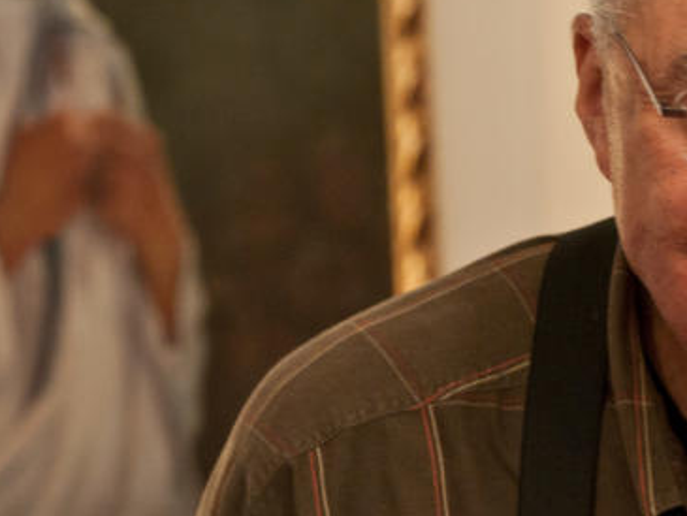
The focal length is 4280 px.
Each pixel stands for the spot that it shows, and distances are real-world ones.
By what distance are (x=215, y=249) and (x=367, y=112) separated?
22cm

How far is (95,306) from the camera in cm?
450

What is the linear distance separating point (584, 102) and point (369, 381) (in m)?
0.25

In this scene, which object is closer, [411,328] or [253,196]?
[411,328]

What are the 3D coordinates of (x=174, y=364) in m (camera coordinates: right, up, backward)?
(-0.18, -0.11, -4.52)

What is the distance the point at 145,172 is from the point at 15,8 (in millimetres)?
218

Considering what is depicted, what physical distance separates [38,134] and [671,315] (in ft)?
6.55

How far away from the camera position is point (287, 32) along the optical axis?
177 inches

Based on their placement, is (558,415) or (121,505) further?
(121,505)

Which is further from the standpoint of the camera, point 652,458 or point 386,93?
point 386,93

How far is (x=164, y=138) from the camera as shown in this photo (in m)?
4.49

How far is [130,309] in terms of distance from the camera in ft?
14.8

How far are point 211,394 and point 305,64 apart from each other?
0.36 metres

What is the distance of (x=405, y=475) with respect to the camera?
110 inches

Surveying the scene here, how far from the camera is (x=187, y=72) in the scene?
449 cm

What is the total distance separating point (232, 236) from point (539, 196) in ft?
1.08

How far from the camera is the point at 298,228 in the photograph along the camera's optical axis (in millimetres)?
4535

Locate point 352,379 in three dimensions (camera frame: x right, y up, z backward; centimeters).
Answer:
(1, -8, -286)

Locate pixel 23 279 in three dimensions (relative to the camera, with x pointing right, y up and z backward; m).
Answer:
(-0.33, -0.02, -4.46)

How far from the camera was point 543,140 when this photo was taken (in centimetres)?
454

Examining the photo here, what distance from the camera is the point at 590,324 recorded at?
2849 millimetres
